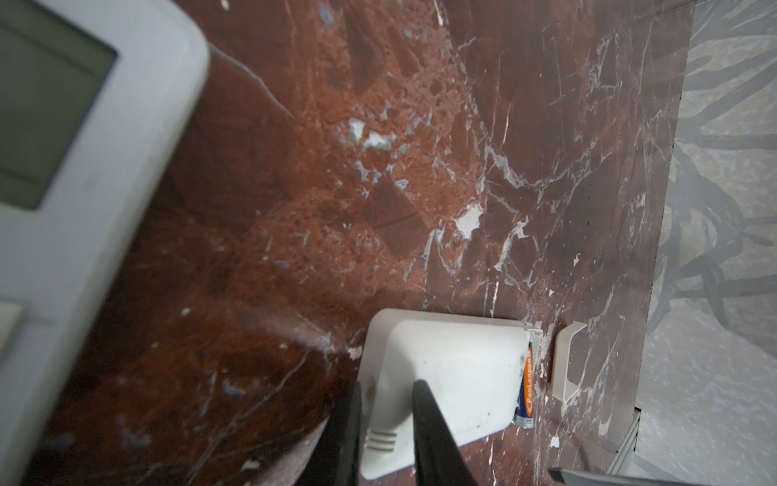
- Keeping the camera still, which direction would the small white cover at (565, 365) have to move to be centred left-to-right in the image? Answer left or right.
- Left
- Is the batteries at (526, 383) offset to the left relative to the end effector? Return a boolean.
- False
